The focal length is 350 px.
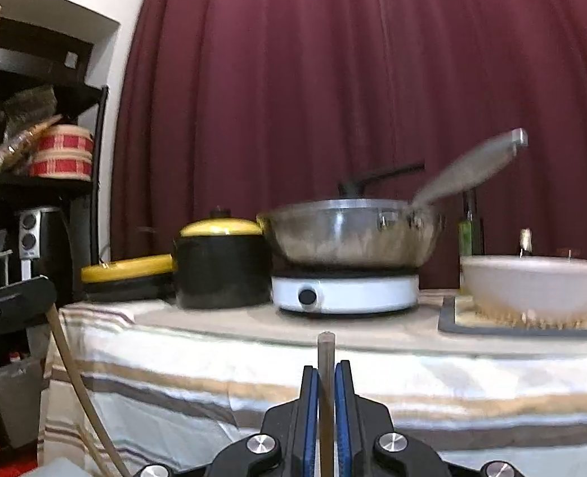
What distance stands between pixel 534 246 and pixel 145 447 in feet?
3.04

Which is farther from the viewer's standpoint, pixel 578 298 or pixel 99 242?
pixel 99 242

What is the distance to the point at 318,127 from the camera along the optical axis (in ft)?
3.00

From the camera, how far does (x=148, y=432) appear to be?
0.47m

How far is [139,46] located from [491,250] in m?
1.41

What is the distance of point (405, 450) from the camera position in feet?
0.21

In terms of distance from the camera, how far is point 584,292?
0.29 m

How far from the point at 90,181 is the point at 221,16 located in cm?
72.0

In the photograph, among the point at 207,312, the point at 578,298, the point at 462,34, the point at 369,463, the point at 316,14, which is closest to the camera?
the point at 369,463

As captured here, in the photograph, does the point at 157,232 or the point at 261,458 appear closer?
the point at 261,458

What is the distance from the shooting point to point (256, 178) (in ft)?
3.36

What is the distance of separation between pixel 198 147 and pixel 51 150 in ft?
1.62

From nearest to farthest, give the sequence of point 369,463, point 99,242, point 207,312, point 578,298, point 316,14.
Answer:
point 369,463 < point 578,298 < point 207,312 < point 316,14 < point 99,242

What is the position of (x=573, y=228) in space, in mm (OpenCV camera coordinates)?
(659, -53, 623)

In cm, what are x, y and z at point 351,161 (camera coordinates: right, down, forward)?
(15.3, -21.0, 91.1)

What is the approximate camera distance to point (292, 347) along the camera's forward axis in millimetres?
437

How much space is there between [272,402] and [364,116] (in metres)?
0.77

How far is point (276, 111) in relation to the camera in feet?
3.26

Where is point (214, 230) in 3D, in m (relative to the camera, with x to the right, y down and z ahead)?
(-0.147, -0.017, 0.634)

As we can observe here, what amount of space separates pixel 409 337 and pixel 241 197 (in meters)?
0.74

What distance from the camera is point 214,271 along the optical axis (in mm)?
634

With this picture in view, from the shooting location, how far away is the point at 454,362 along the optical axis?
0.34 metres

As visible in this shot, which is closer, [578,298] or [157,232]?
[578,298]
